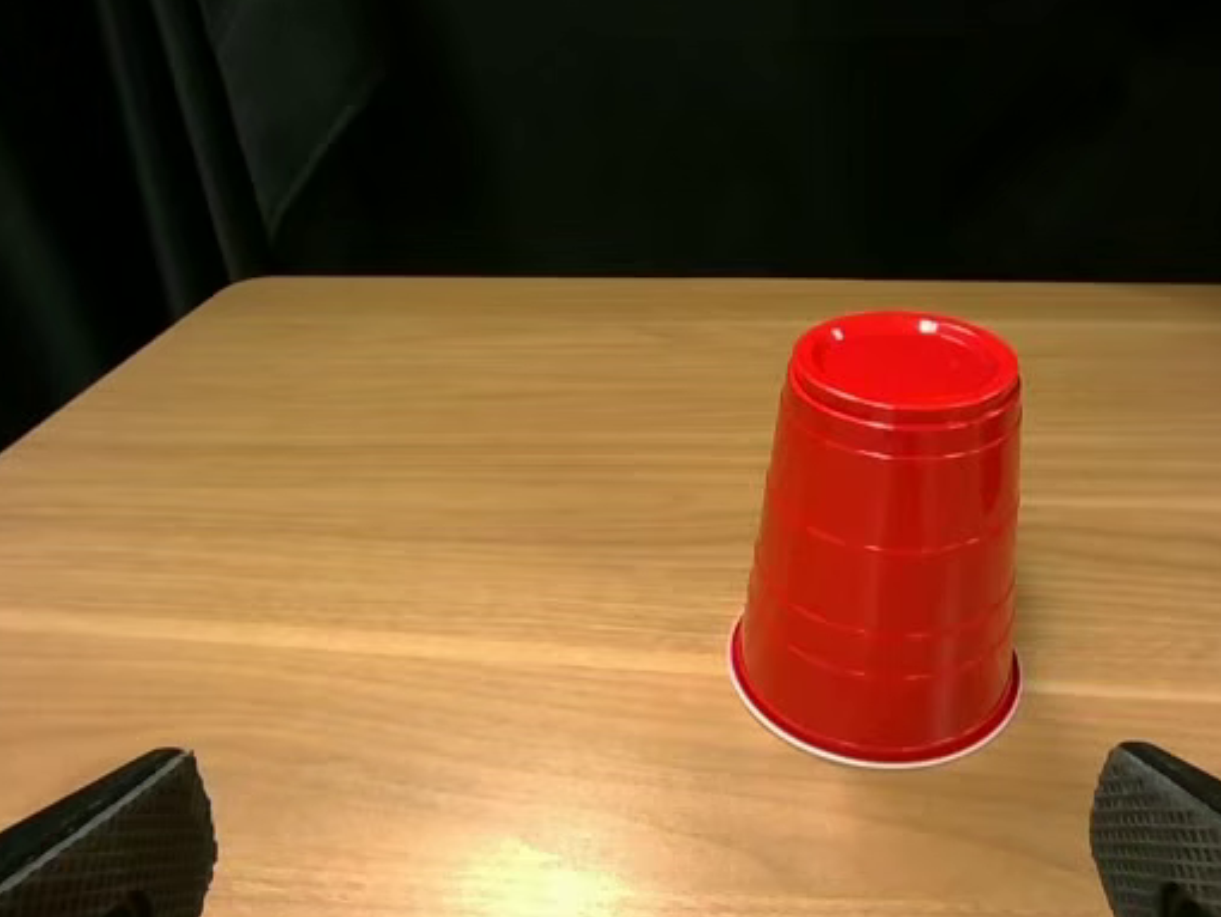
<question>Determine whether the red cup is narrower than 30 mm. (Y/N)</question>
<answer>N</answer>
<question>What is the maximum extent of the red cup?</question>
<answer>133 mm</answer>
